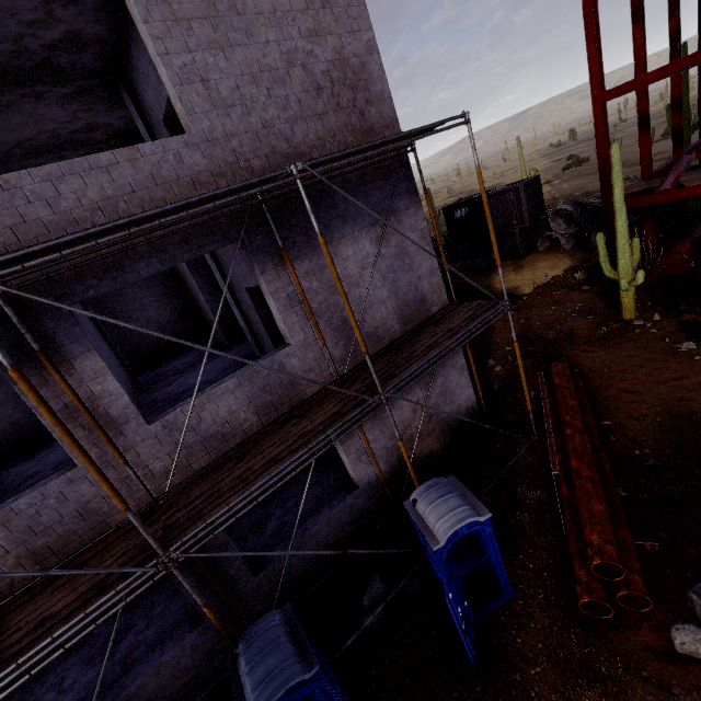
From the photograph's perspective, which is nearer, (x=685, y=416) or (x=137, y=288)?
(x=685, y=416)

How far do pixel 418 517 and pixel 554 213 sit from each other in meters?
23.2

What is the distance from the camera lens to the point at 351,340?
7957 millimetres

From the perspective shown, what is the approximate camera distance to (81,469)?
216 inches

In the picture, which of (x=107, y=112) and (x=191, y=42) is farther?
(x=107, y=112)

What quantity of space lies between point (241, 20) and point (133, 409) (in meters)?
6.84

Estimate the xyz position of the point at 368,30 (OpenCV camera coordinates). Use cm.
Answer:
(38, -669, 732)

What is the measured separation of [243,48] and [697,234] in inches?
788

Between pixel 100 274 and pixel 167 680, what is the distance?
24.5 feet

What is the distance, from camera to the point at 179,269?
51.0ft

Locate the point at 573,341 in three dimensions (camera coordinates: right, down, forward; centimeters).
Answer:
(846, -35, 1330)

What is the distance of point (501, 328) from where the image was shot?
16.8m

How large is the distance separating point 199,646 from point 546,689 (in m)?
6.16

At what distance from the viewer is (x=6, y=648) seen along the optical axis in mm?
4246

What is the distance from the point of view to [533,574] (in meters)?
6.86

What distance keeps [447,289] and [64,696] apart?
1961 centimetres

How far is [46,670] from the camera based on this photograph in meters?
8.37

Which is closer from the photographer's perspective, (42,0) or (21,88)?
(42,0)

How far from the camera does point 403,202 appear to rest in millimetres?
8328

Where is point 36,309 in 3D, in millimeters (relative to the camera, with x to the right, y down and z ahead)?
(-4463, -584, 4984)

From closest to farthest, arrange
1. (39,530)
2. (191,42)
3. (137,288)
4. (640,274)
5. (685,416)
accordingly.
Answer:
(39,530) < (191,42) < (685,416) < (640,274) < (137,288)

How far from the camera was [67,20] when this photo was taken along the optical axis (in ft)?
20.5

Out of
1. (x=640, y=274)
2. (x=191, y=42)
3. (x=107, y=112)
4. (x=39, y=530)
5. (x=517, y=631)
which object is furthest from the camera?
(x=640, y=274)
